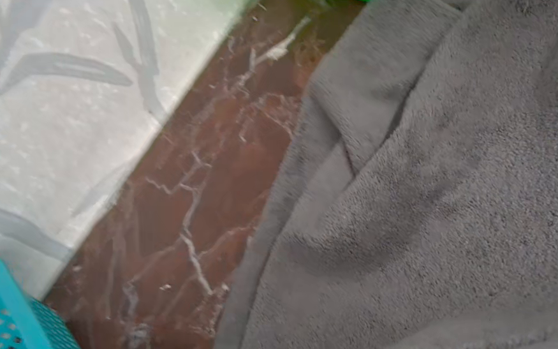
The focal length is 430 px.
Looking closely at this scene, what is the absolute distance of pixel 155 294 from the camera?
42.9 cm

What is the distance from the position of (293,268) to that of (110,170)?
0.34 meters

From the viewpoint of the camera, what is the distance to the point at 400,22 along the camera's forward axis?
1.360 feet

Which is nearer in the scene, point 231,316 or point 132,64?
point 231,316

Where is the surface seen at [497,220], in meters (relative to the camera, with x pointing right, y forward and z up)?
(0.132, 0.248, -0.026)

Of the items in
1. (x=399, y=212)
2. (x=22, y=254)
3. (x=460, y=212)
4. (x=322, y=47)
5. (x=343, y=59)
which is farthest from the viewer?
(x=22, y=254)

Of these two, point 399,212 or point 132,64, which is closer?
point 399,212

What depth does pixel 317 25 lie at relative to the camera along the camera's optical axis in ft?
1.69

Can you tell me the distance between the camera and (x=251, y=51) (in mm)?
549

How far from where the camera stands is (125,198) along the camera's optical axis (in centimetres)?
52.7

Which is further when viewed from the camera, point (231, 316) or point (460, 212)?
point (231, 316)

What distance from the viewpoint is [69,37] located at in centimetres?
51.2

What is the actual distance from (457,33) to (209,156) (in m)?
0.28

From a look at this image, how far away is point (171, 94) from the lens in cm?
60.8

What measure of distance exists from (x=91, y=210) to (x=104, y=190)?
0.03m

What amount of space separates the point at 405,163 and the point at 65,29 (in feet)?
1.32

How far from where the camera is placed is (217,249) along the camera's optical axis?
419 millimetres

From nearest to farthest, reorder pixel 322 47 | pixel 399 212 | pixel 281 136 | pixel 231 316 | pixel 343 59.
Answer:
pixel 399 212, pixel 231 316, pixel 343 59, pixel 281 136, pixel 322 47

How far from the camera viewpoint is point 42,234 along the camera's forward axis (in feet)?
1.76

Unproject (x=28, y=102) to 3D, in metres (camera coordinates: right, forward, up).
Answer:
(-0.266, 0.497, 0.069)

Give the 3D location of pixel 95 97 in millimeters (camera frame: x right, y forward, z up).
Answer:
(-214, 544, 82)

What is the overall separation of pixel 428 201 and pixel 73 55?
1.395 feet

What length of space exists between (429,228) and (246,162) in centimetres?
23.0
